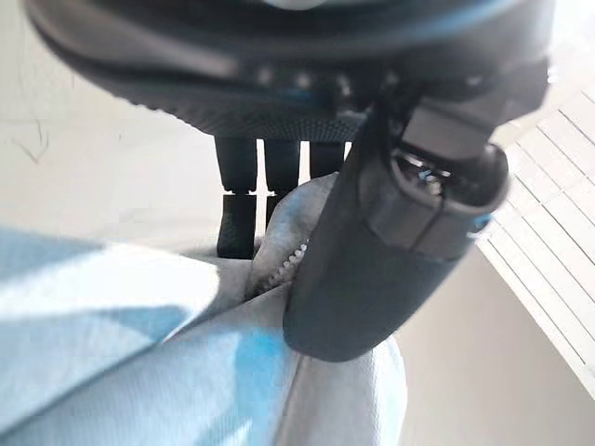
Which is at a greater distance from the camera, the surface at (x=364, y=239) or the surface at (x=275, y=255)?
the surface at (x=275, y=255)

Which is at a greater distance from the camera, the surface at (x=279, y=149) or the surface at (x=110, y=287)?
the surface at (x=279, y=149)

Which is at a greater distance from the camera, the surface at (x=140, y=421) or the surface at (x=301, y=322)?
the surface at (x=301, y=322)

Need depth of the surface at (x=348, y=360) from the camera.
around 9.1 centimetres

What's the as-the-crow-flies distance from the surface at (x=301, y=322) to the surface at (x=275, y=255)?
around 2.7 centimetres

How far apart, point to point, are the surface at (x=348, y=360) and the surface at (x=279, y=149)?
around 8.5 centimetres

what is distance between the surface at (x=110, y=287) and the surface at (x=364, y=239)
around 6.5 centimetres

